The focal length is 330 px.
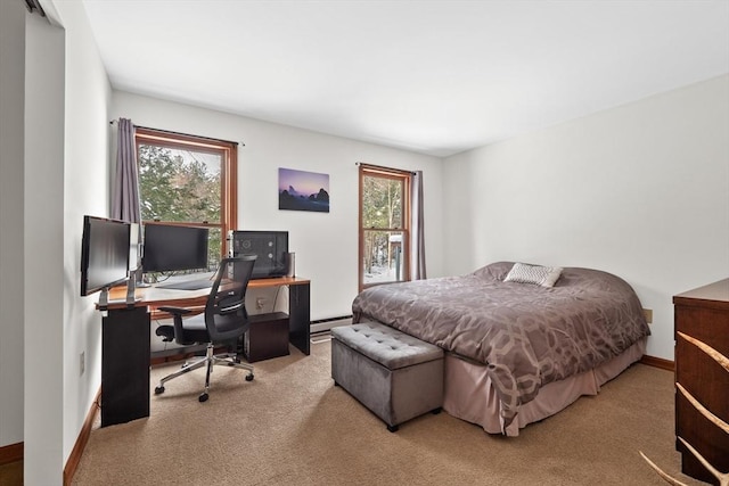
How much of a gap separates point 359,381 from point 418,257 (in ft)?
9.22

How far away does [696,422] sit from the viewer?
63.1 inches

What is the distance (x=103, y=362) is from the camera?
2.08m

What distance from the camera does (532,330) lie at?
212 cm

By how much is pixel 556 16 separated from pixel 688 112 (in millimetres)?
1935

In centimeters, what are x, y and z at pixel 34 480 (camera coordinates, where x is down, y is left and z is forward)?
(109, 151, 151)

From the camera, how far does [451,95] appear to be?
3.14 meters

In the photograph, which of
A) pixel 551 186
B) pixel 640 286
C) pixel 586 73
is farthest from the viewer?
pixel 551 186

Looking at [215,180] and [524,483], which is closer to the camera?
[524,483]

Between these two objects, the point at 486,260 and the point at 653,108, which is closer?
the point at 653,108

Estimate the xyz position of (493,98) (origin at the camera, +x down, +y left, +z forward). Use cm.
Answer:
(-141, -126, 321)

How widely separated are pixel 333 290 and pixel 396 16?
3.07 meters

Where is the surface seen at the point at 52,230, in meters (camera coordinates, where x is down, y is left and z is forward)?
(-0.06, 1.49, 1.58)

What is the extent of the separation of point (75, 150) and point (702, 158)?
15.4 feet

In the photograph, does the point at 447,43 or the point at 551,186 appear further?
the point at 551,186

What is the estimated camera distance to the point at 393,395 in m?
2.03

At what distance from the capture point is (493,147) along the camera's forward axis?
4598 mm

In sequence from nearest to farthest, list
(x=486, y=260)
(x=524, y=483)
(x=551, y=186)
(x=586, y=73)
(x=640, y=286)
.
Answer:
(x=524, y=483) → (x=586, y=73) → (x=640, y=286) → (x=551, y=186) → (x=486, y=260)

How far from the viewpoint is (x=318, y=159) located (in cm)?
418

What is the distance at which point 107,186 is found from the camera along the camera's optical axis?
2.87 m

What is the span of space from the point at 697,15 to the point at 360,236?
3560mm

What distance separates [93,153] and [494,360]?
3009 mm

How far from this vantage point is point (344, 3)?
1979 millimetres
